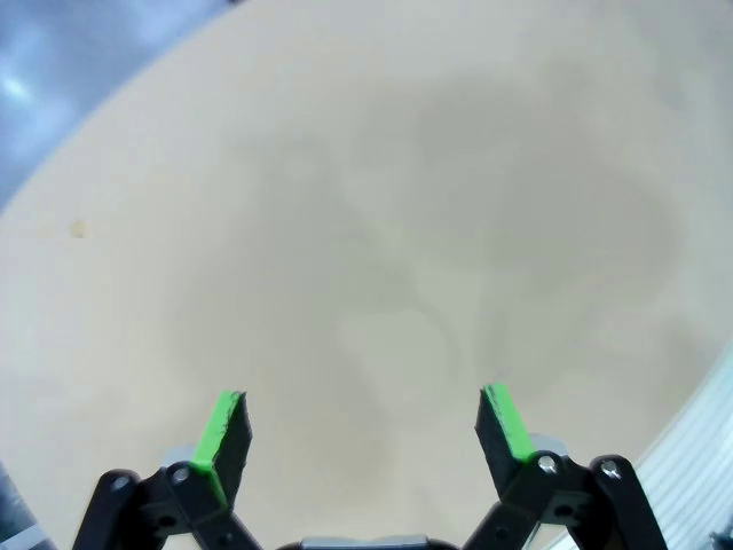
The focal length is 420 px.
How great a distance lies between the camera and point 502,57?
0.33 m

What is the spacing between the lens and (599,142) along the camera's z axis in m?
0.32

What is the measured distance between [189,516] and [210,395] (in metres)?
0.24

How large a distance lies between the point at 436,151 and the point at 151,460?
0.35m

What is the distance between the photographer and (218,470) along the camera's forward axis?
0.10 m

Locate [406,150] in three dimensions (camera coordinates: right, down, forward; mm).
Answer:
(33, -105, 322)

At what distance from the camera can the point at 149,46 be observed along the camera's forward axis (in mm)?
335

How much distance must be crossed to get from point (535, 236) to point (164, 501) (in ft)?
1.02

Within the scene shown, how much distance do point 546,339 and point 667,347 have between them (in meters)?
0.13

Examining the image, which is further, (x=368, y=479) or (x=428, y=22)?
(x=428, y=22)

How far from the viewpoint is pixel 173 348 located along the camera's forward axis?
30.7 cm

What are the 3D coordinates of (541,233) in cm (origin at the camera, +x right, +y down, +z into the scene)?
(14.3, -4.0, 31.5)

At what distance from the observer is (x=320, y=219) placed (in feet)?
1.04

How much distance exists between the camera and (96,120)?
329 mm

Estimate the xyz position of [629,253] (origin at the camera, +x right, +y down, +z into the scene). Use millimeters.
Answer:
(233, -25, 314)

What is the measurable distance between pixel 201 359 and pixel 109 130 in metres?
0.24

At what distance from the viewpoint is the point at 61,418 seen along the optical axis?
0.981 ft

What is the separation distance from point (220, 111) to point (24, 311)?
0.898 ft

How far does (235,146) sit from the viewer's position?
1.060 feet

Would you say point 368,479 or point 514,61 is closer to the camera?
point 368,479
